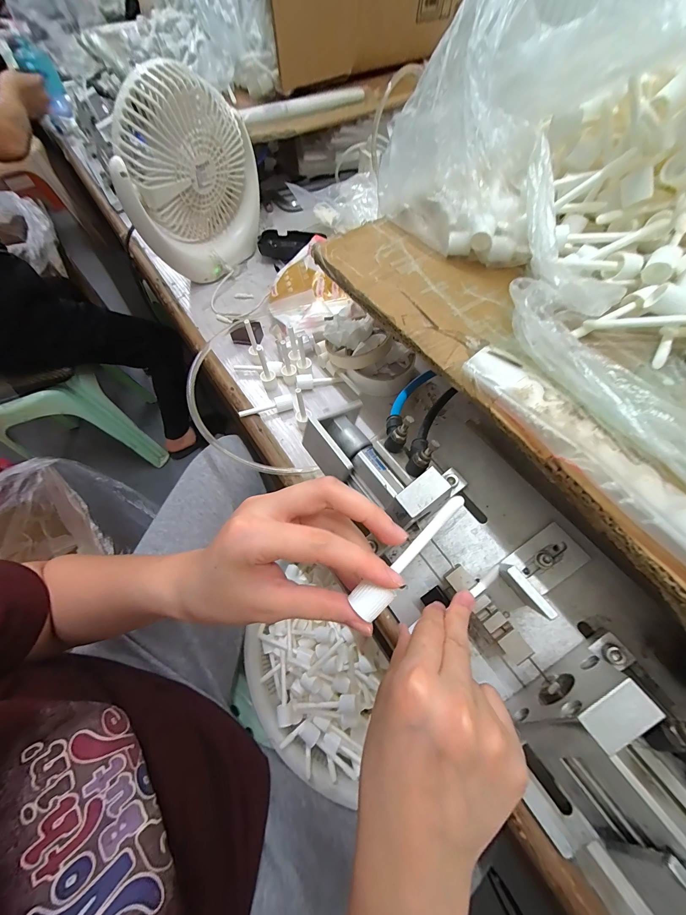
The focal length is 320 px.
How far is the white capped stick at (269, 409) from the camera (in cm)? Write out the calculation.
Edges: (238, 416), (292, 400)
Actual size ≈ 6.9 cm
Size in the image = √((292 - 238)² + (416 - 400)²) = 56 px
Depth = focal length · actual size / size in the image = 320 · 6.9 / 56 = 39.4 cm
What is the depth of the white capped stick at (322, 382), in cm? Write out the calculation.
Edges: (296, 383), (343, 380)
Actual size ≈ 6.0 cm
Size in the image = √((343 - 296)² + (383 - 380)²) = 47 px
Depth = focal length · actual size / size in the image = 320 · 6.0 / 47 = 40.9 cm
